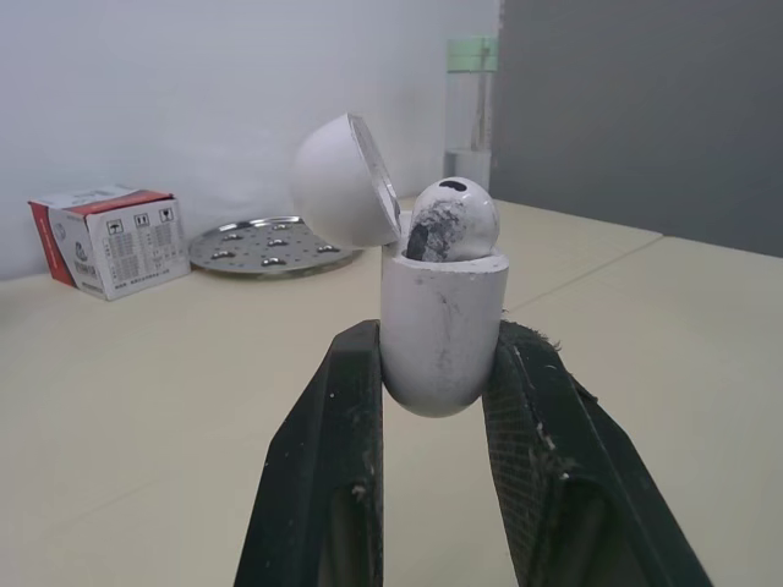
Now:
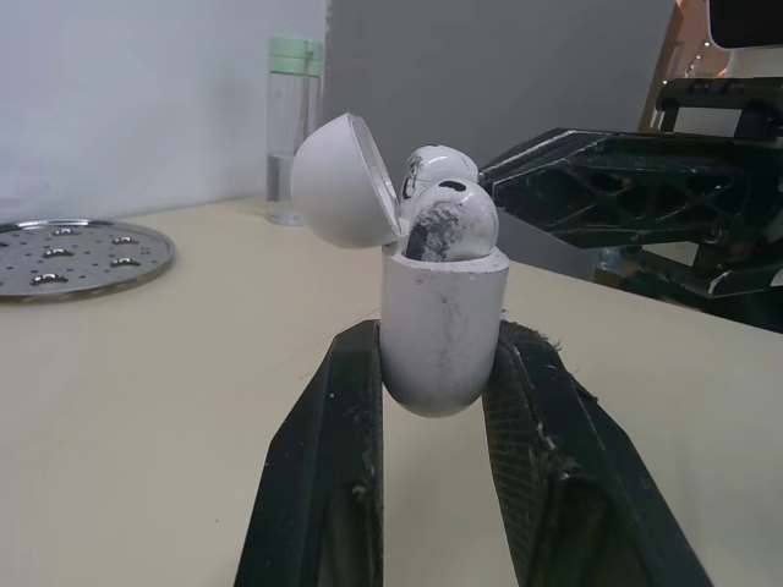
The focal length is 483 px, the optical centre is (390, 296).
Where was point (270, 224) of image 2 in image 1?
hidden
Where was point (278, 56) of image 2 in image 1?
[455, 56]
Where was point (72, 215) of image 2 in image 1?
[286, 213]
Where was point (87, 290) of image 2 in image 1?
[301, 270]
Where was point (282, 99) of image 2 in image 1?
[459, 97]
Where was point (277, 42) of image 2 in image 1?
[455, 42]
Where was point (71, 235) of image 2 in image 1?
[285, 229]
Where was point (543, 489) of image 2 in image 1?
on the gripper
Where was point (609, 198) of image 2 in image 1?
moved
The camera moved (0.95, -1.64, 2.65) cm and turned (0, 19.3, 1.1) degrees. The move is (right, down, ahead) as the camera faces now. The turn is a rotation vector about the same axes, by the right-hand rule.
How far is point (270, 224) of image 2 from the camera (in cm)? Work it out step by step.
Match in image 1: hidden, so can't triangulate
Estimated depth ≈ 67.2 cm
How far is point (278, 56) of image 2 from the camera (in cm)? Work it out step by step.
Match in image 1: (455, 56)
Lens distortion: small
With the camera's turn undone = (455, 56) rotated by (0, -19.3, -1.1) degrees = (286, 53)
Parallax in x = 286 − 278 = 8 px, too small to triangulate
Estimated depth ≈ 64.6 cm
